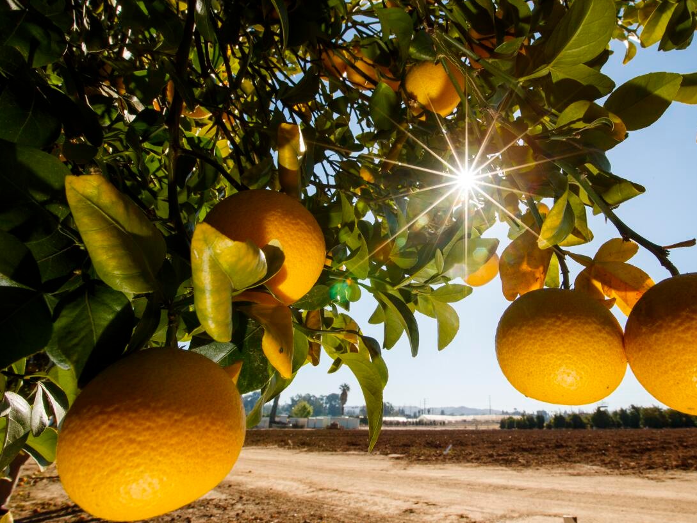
If I drew a straight line from the orange fruit near 150,434 to the green leaf near 116,234, how long would it be (cm)? Just the number.
=> 9.1
Would the orange fruit near 150,434 go between two walls 4 centimeters apart? Answer yes or no.
=> no
